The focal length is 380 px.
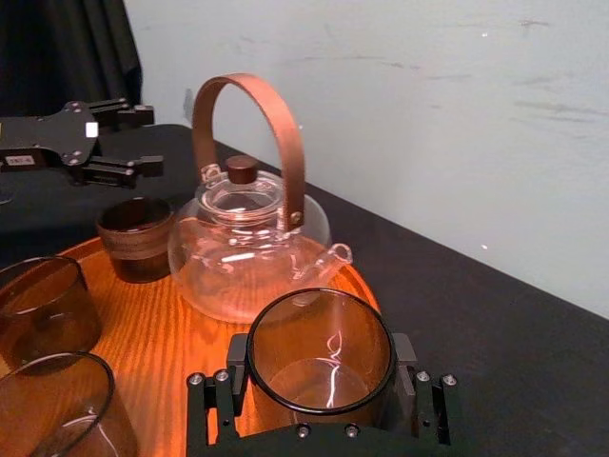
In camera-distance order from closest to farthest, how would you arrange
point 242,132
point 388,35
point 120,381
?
point 120,381
point 388,35
point 242,132

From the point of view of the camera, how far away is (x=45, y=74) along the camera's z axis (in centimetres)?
85.3

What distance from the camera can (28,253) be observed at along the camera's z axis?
1.336ft

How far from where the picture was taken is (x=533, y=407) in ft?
0.823

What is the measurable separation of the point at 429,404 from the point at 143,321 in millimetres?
253

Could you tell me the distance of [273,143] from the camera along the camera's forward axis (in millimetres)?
609

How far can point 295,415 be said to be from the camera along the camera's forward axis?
0.153 metres

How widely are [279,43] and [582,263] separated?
0.450 meters

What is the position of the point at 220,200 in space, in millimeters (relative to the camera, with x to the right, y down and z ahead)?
(-69, -27, 300)

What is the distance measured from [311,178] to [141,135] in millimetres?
427

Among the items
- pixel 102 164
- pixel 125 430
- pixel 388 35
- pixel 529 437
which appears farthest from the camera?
pixel 388 35

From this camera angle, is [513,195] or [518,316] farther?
[513,195]

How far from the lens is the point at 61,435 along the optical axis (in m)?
0.229

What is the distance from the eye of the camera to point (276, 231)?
0.285 meters

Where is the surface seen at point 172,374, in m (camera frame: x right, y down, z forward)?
(-0.097, 0.102, 0.270)

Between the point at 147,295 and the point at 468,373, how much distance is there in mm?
279

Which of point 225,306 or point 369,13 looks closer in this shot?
point 225,306

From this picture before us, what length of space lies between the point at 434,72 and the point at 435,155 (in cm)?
8.3

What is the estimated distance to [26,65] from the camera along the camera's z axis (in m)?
0.821

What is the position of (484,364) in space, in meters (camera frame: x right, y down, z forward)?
(0.134, 0.098, 0.281)

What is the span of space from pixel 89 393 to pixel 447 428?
20.8cm

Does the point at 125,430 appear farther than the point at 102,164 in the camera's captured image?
No

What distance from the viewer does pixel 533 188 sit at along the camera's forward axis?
33.8 cm
